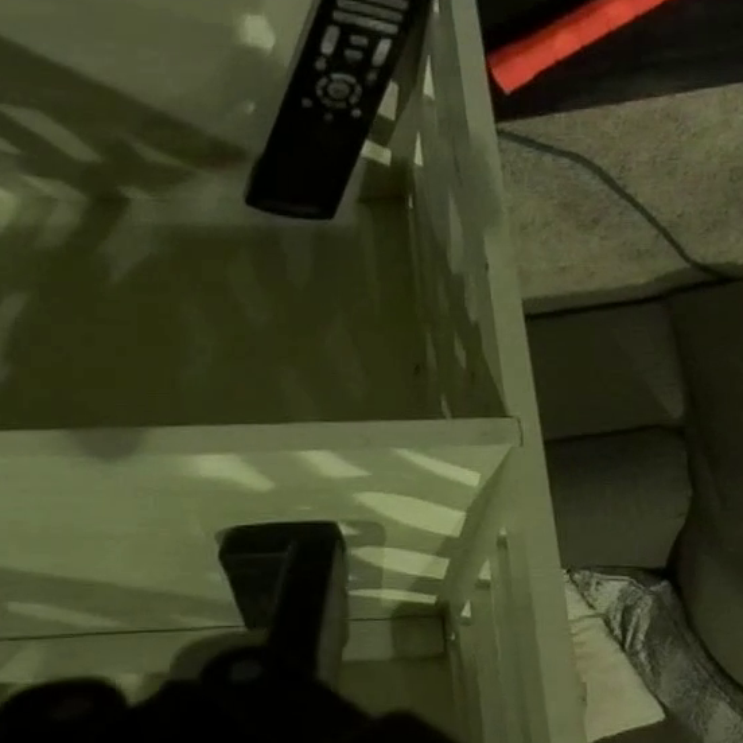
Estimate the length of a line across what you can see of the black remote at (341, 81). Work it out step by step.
Real span ≈ 5.3 cm
Edges: (295, 64), (382, 96)
Apparent span = √((382 − 295)² + (96 − 64)²) = 93 px
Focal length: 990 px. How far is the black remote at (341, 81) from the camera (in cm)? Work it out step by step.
Depth = focal length × real span ÷ apparent span = 990 × 5.3 ÷ 93 = 56.4 cm
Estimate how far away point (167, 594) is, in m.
0.493
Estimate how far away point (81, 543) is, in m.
0.421
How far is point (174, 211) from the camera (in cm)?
68.8
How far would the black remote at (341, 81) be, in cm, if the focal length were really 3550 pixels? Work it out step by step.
Depth = focal length × real span ÷ apparent span = 3550 × 5.3 ÷ 93 = 202.3 cm
